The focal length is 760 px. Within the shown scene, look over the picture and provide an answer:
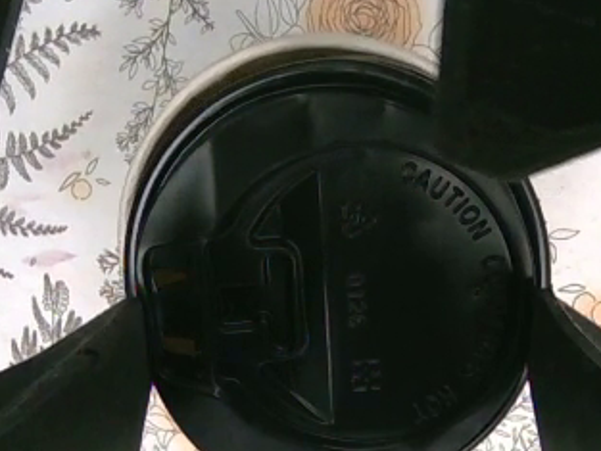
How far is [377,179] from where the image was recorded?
5.51 inches

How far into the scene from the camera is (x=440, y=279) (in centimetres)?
14.3

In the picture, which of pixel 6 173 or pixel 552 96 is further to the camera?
pixel 6 173

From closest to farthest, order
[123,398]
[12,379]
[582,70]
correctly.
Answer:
[582,70] < [12,379] < [123,398]

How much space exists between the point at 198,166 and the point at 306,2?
0.137 metres

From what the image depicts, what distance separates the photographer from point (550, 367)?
0.129 metres

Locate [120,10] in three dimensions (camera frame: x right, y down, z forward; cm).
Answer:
(-6.2, -7.5, 26.5)

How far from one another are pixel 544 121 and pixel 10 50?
0.233 m

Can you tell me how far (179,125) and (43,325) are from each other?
0.170m

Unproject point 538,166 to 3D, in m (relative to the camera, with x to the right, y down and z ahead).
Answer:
(0.029, -0.007, 0.092)

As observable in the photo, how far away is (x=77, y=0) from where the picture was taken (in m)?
0.266

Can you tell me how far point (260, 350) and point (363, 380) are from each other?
0.021 m

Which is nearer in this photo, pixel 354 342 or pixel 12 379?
pixel 12 379

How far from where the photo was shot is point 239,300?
0.468 feet

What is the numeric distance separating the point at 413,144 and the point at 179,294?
2.03 inches

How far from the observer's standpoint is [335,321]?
0.471 ft

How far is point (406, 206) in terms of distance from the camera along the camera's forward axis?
0.462 ft

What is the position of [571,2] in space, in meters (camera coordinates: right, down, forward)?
(0.027, -0.023, 0.074)

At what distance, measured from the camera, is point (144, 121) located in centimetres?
27.1

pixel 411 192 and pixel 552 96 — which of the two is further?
pixel 411 192

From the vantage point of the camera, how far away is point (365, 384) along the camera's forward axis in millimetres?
146

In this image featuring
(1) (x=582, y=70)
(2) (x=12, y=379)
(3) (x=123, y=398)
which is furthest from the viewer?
(3) (x=123, y=398)

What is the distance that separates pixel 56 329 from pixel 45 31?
109 millimetres
